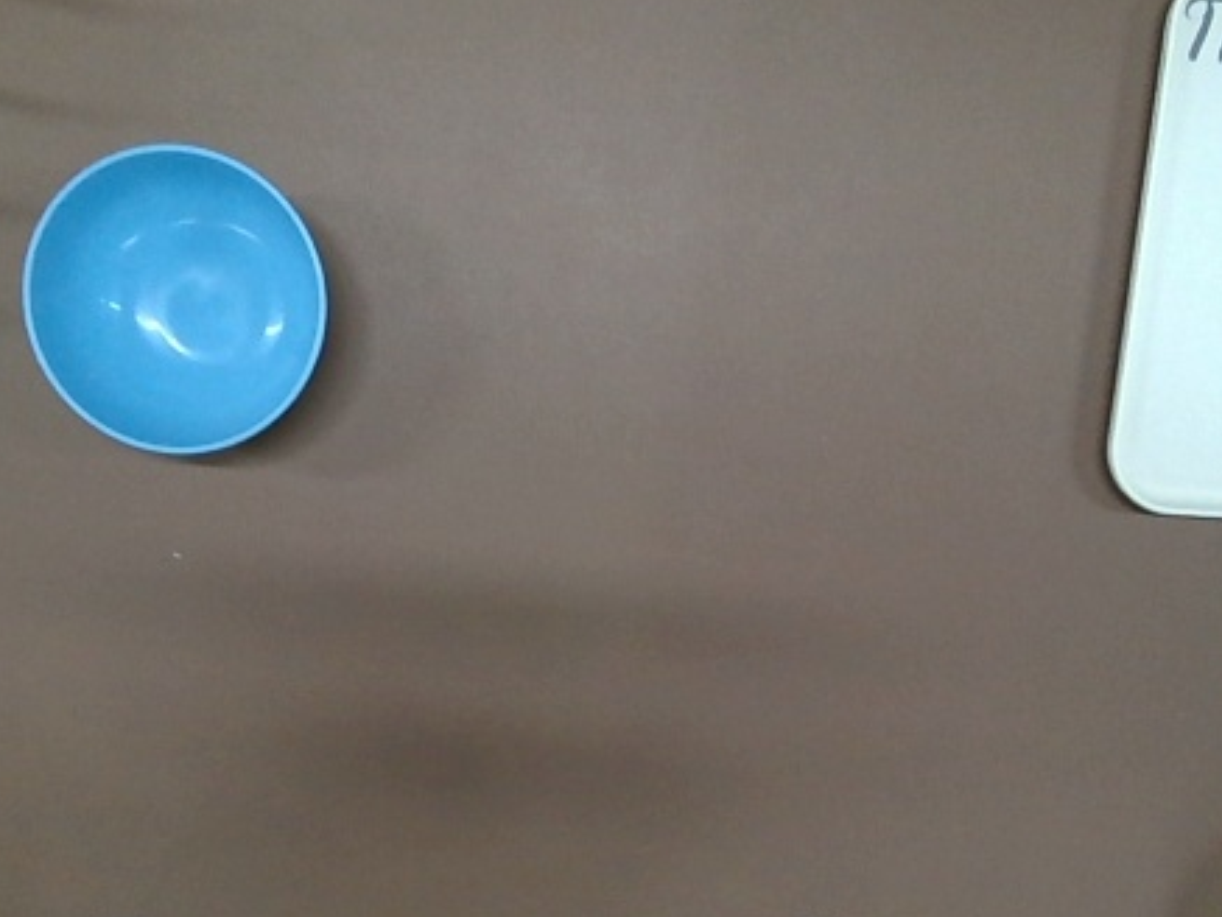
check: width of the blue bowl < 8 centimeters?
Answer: No
